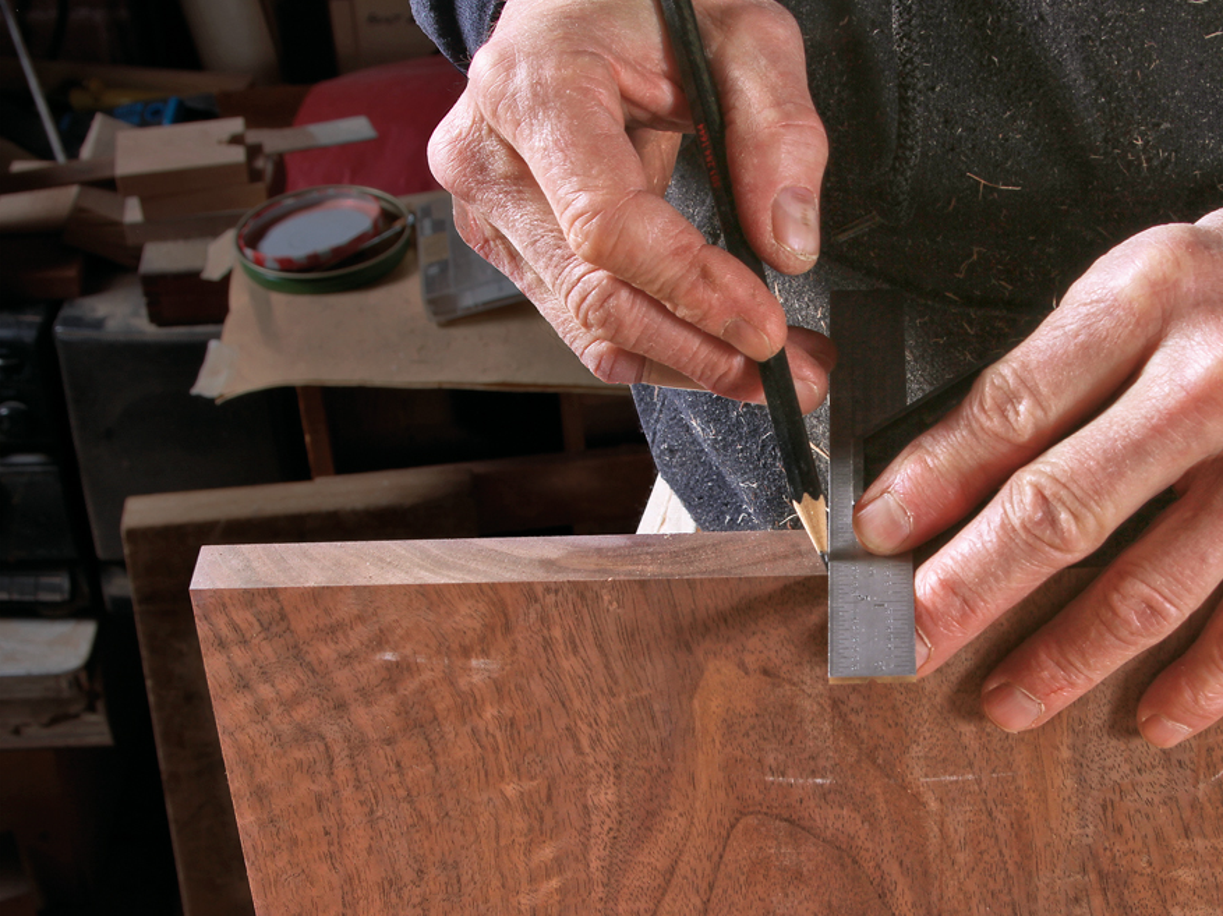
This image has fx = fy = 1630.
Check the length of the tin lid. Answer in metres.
~0.093 m.
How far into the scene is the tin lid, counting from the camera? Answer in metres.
~0.992 m.
